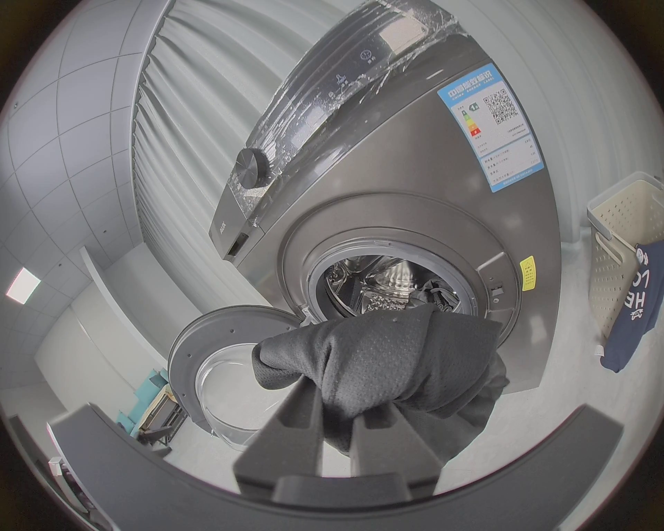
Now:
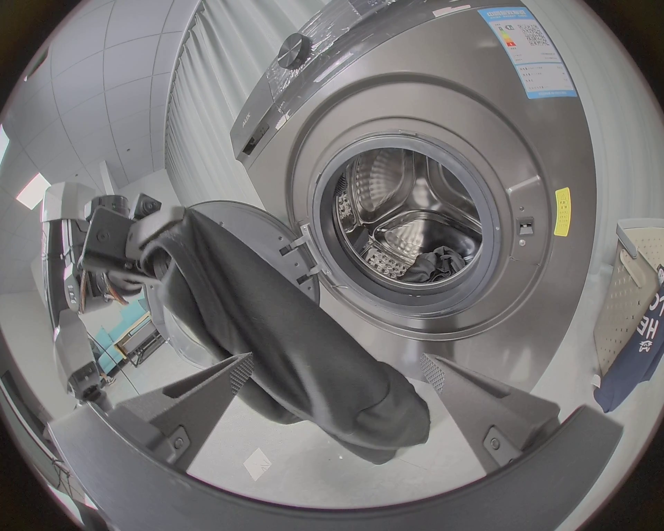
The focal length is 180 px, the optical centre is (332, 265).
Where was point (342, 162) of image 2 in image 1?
[328, 266]
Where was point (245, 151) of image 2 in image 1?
[230, 254]
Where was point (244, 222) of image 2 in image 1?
[252, 324]
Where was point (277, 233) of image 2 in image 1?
[285, 325]
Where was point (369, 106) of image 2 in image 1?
[339, 219]
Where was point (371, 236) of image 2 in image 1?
[363, 283]
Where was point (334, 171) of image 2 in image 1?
[322, 272]
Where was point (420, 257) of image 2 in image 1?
[412, 295]
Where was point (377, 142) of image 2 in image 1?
[357, 251]
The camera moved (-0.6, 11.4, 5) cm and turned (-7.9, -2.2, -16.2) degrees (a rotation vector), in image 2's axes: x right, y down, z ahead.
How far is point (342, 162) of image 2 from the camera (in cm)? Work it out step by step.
Same point in image 1: (328, 266)
Lens distortion: too large to triangulate
Depth by eye ≈ 24.6 cm
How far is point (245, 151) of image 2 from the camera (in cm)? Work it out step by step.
Same point in image 1: (230, 254)
Lens distortion: too large to triangulate
Depth by eye ≈ 34.6 cm
